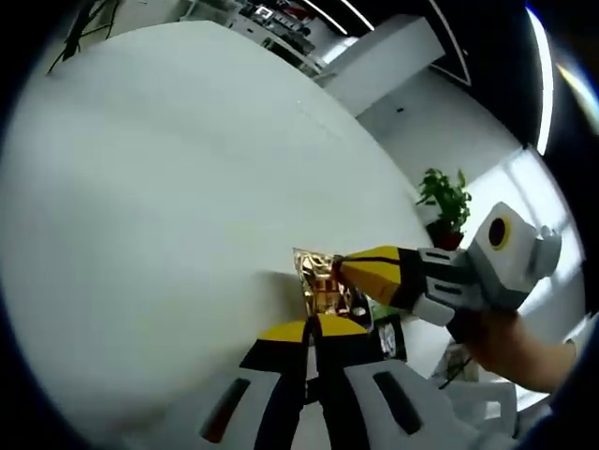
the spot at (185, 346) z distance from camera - 78 mm.
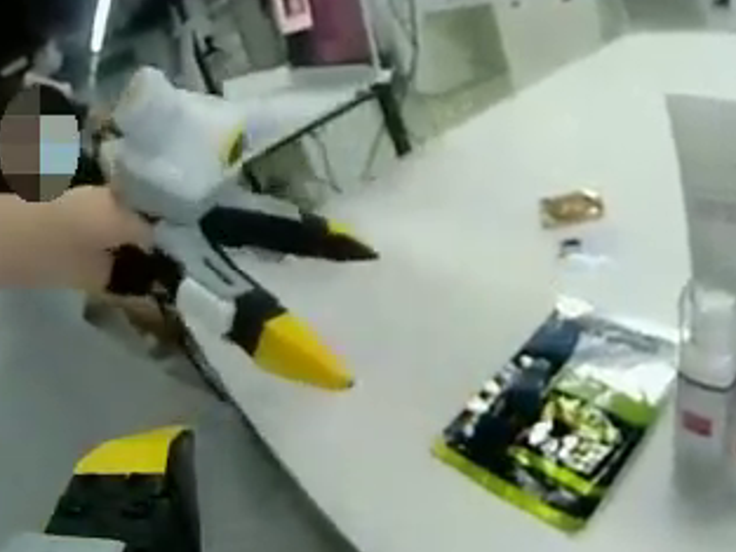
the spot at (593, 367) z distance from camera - 301 mm.
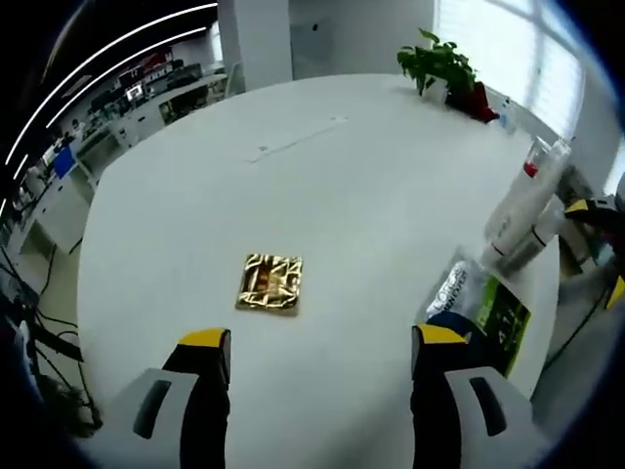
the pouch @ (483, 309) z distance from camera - 166 mm.
